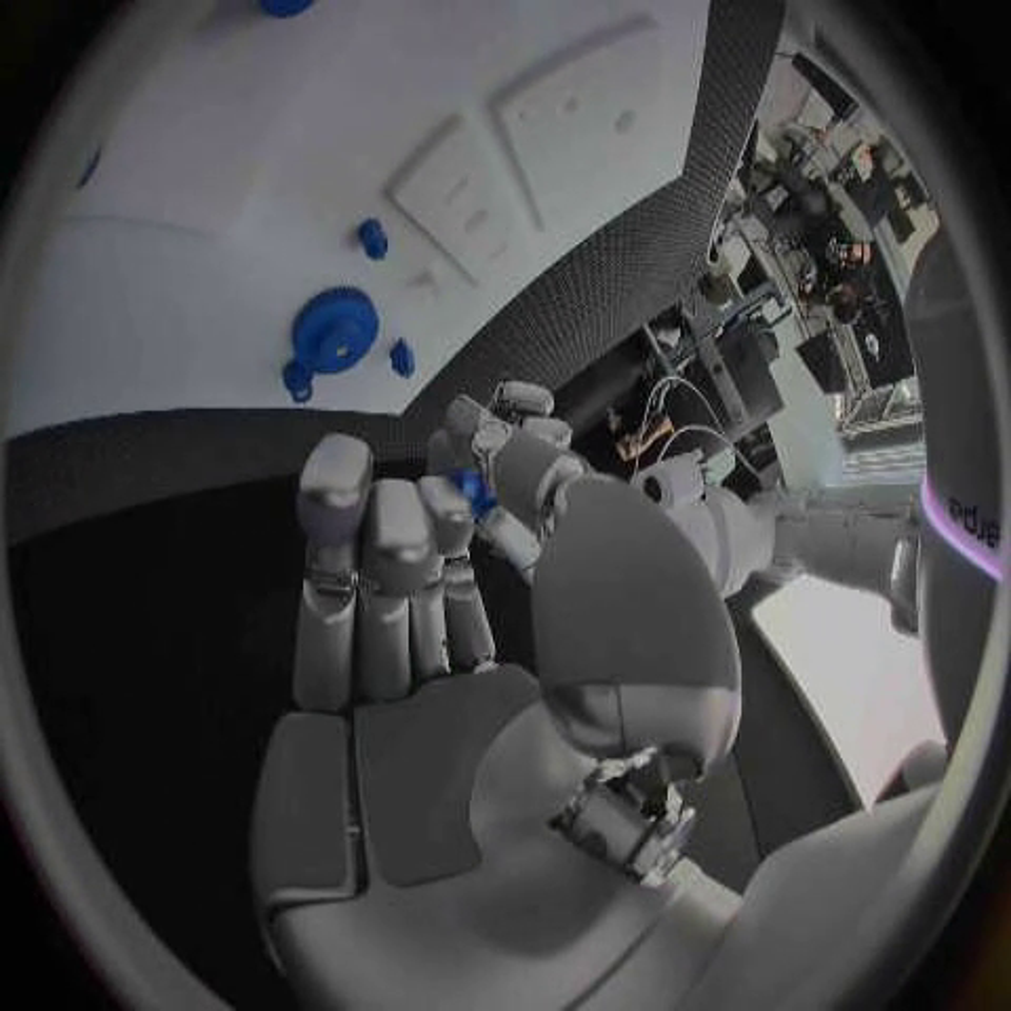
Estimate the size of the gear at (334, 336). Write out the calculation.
True span ≈ 4.9 cm
Edges: (334, 287), (334, 373)
Span in pixels = 373 - 287 = 86 px
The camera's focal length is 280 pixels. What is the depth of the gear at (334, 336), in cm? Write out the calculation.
Depth = focal length * true span / span in pixels = 280 * 4.9 / 86 = 16.0 cm
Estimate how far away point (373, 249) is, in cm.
12.2
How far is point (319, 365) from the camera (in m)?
0.16
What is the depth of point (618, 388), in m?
1.42
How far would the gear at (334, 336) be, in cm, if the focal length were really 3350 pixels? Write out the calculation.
Depth = focal length * true span / span in pixels = 3350 * 4.9 / 86 = 190.9 cm
